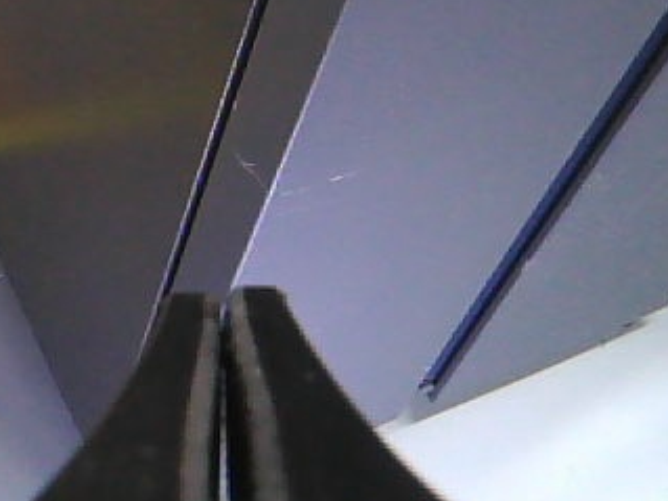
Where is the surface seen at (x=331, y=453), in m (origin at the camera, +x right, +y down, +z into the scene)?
(0.000, 0.016, 0.088)

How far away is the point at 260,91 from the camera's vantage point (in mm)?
723

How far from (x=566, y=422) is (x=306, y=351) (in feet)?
4.522

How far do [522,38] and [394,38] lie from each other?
135mm

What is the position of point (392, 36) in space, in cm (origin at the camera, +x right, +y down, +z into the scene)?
(3.9, -14.0, 67.2)

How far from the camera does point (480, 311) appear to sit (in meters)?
1.207

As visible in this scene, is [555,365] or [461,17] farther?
[555,365]

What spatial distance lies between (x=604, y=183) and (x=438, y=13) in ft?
1.427

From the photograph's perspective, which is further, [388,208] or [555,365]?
[555,365]

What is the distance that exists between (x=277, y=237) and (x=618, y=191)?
0.448 meters

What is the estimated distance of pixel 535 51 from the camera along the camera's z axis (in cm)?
79.2

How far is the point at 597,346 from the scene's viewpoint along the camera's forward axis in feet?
5.021

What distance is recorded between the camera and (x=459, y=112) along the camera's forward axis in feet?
2.628

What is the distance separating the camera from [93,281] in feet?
3.443

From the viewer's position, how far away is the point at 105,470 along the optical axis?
84 millimetres

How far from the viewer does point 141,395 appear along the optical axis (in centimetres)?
9.9

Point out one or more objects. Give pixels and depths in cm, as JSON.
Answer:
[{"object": "blue strip", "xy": [662, 28], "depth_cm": 89.3}]

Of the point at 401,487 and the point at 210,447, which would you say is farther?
the point at 210,447
